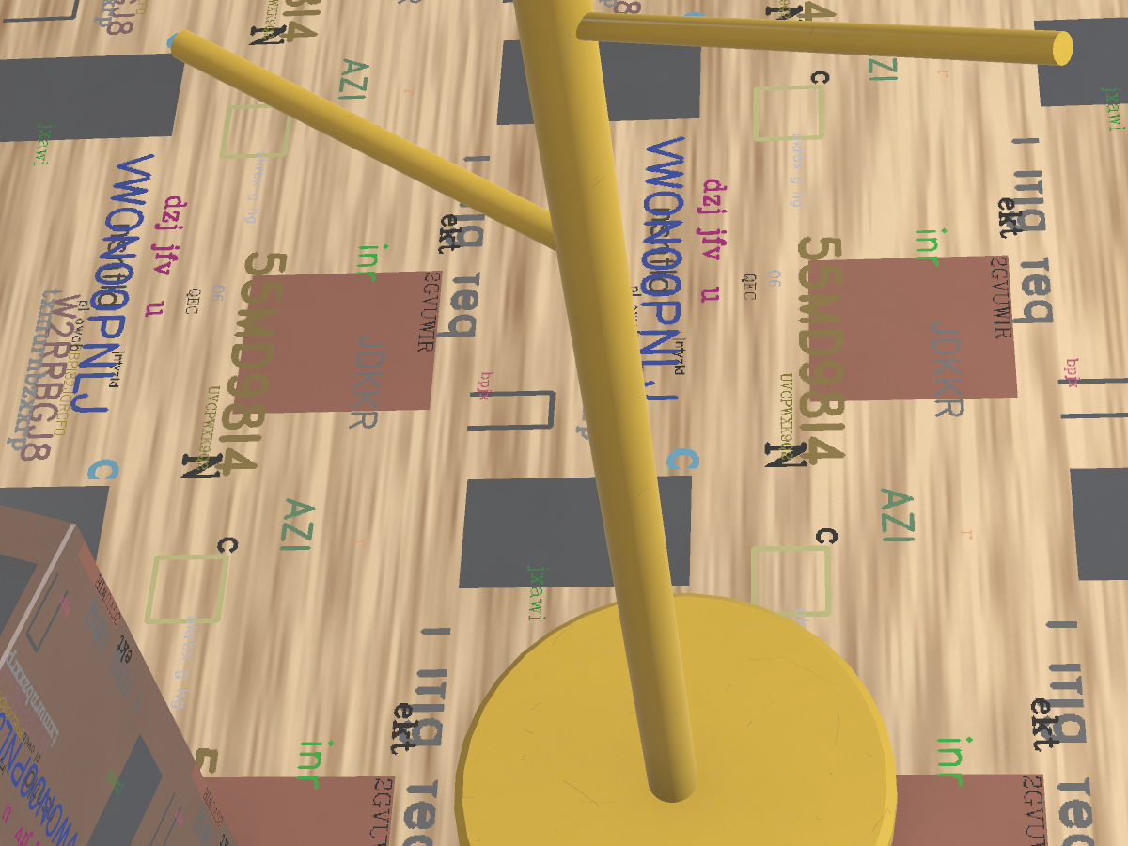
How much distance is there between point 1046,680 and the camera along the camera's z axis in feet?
2.54

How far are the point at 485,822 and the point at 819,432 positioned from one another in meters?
0.18

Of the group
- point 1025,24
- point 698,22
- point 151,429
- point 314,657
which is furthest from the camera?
point 1025,24

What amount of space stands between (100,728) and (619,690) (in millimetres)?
190

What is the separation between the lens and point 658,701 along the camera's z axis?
2.284ft

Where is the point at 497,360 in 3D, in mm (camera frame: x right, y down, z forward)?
(-23, -22, 867)

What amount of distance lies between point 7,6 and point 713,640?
1.363ft

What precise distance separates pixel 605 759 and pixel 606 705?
0.060 ft

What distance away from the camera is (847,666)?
2.530ft

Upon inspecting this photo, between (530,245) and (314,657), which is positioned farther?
(530,245)

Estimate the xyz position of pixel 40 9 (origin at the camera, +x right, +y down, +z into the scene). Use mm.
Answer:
(-208, -164, 988)

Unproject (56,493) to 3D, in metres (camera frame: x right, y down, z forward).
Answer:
(-0.174, 0.024, 0.854)

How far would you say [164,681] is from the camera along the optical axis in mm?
808

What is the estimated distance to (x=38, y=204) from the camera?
0.93 meters

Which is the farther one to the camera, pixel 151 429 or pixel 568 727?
pixel 151 429

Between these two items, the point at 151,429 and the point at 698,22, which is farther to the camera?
the point at 151,429

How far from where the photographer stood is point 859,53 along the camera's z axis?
0.43 m

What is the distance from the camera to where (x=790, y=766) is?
0.75 m

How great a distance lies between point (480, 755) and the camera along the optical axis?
76.5cm

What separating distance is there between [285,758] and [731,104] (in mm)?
302

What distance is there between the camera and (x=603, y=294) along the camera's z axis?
542 mm

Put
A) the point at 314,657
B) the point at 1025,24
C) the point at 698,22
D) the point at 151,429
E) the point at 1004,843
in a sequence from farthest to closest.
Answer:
the point at 1025,24, the point at 151,429, the point at 314,657, the point at 1004,843, the point at 698,22

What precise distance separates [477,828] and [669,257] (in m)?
0.23
